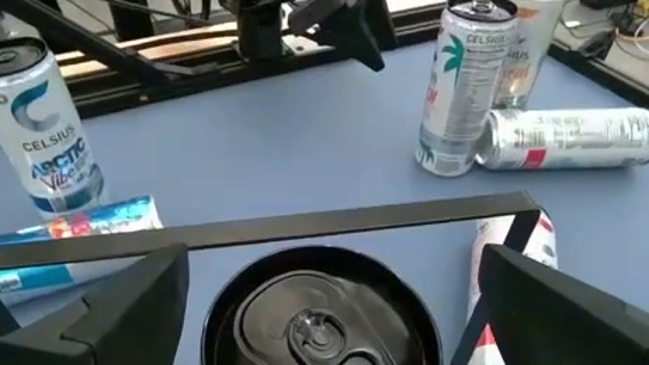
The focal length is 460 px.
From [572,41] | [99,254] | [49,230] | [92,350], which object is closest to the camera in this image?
[92,350]

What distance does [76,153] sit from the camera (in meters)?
0.33

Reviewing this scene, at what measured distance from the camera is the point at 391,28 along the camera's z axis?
0.51m

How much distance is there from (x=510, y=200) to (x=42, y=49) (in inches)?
11.68

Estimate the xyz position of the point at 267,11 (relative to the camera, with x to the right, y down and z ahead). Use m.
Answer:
(-0.067, -0.199, 0.528)

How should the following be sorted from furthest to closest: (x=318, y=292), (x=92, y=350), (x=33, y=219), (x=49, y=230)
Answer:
(x=33, y=219), (x=49, y=230), (x=318, y=292), (x=92, y=350)

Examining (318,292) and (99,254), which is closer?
(318,292)

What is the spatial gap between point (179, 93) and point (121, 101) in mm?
65

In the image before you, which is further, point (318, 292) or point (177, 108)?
point (177, 108)

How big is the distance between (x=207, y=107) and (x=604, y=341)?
1.619ft

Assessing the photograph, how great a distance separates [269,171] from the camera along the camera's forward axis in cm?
44.1

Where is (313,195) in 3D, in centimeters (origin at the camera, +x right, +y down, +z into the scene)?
(-1.0, 1.2, 41.8)

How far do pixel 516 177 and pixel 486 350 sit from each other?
223 millimetres

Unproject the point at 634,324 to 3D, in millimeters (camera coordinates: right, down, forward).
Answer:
(46, 21, 70)

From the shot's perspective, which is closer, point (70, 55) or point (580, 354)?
point (580, 354)

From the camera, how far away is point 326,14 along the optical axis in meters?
0.39

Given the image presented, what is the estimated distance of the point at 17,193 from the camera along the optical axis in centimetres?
40.3

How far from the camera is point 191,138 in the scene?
47.5cm

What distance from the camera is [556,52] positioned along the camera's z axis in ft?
2.01

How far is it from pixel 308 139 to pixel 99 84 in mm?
251

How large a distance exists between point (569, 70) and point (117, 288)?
64.4cm

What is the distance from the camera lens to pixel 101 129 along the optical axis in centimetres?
47.8

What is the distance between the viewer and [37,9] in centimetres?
40.9
